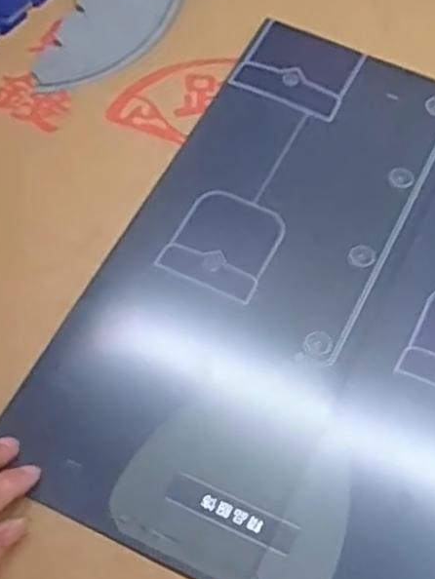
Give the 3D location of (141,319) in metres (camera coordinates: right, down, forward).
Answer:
(-0.045, 0.019, 0.435)

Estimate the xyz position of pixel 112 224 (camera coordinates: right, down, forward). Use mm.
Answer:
(-66, -38, 468)

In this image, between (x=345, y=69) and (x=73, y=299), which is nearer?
(x=73, y=299)

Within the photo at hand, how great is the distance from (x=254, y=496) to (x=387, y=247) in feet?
0.607

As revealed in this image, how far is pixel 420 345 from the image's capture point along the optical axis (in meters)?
0.420

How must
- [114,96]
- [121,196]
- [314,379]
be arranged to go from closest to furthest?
1. [314,379]
2. [121,196]
3. [114,96]

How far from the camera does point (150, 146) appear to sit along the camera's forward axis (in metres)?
0.506

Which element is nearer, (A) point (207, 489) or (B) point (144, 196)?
(A) point (207, 489)

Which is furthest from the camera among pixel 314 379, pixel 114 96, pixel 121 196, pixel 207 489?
pixel 114 96

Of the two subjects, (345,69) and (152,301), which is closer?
(152,301)

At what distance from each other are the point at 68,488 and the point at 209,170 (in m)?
0.230

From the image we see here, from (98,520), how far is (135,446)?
0.046 metres

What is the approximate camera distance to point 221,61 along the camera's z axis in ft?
1.794

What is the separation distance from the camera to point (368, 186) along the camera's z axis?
48.4cm

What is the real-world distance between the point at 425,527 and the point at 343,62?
1.126ft

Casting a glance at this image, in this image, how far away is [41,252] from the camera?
1.508ft

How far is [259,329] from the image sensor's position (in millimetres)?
428

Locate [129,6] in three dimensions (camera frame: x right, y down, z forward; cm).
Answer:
(-6.3, -20.1, 57.3)

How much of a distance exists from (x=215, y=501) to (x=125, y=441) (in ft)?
0.201

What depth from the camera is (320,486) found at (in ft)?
1.234

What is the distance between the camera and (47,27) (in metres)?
0.566

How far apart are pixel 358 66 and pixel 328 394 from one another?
258 millimetres

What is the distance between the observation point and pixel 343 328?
16.81 inches
